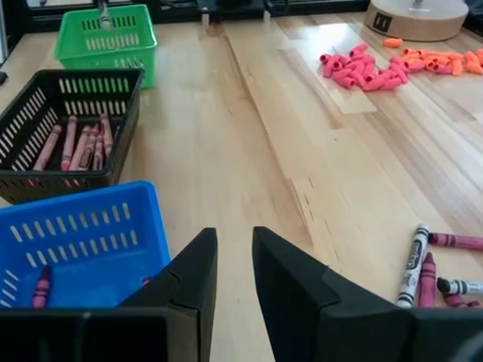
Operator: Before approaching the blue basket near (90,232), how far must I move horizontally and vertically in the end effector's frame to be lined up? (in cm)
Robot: Left: 9.0 centimeters and down: 5.3 centimeters.
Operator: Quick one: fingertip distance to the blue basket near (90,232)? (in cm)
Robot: 14.4 centimeters.
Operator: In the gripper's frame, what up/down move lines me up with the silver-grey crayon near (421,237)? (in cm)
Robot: Down: 6.4 centimeters.
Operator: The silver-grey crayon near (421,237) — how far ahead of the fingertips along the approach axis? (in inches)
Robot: 4.4 inches.
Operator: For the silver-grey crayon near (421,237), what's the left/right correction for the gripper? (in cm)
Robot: Right: 14.4 centimeters.
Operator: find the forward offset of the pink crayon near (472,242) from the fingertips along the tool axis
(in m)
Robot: 0.109 meters.
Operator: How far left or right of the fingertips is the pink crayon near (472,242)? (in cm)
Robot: Right: 18.1 centimeters.
